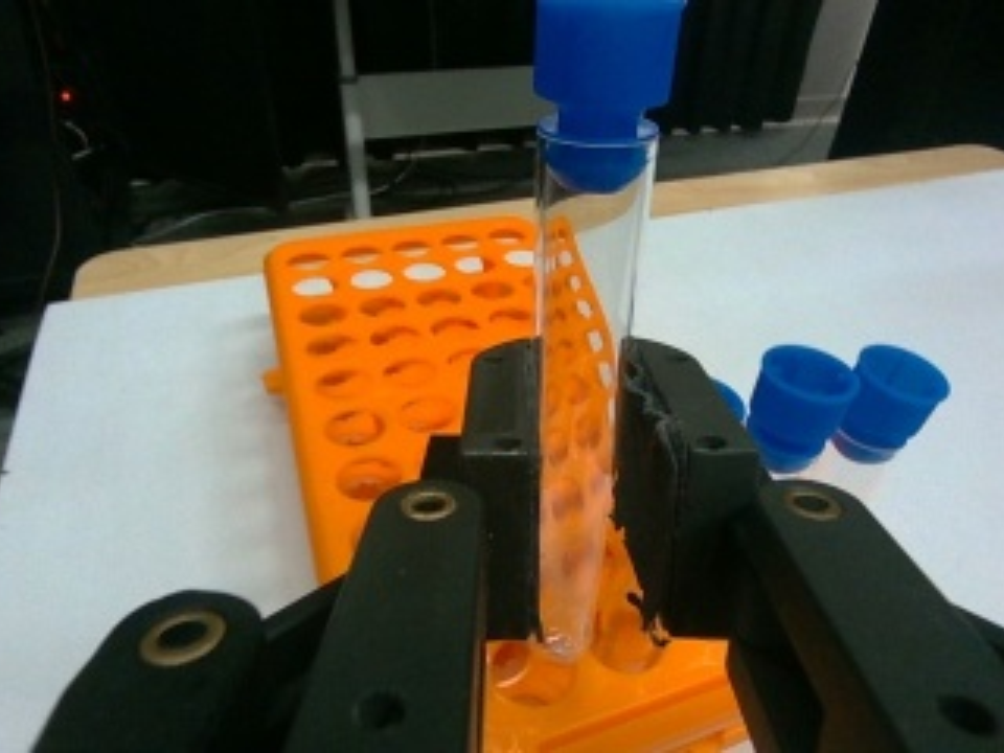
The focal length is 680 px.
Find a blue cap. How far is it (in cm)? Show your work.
Pixel: (807, 384)
Edge pixels: (754, 389), (832, 428)
Apparent size = √((832 - 754)² + (428 - 389)²) = 87 px
Actual size ≈ 1.4 cm
Distance = focal length · actual size / apparent size = 680 · 1.4 / 87 = 10.9 cm
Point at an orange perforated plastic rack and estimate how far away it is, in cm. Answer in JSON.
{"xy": [400, 299], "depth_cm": 27.0}
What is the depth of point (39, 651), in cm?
19.9
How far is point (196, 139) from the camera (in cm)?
163.0
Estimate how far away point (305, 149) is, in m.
2.052
